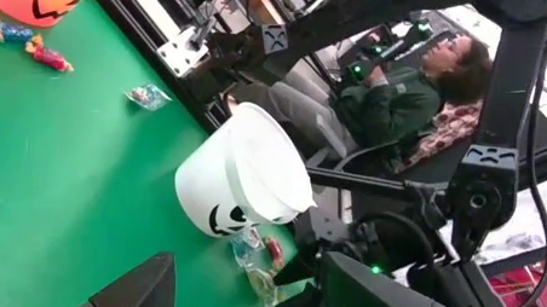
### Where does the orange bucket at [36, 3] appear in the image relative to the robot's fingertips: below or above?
Above.

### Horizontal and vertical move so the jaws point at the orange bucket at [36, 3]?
19.4 cm left, 11.2 cm up.

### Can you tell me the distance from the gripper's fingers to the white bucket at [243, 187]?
Approximately 30.7 cm.

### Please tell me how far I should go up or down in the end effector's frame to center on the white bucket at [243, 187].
7.0 cm down.

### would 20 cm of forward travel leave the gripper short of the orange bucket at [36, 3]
Yes.

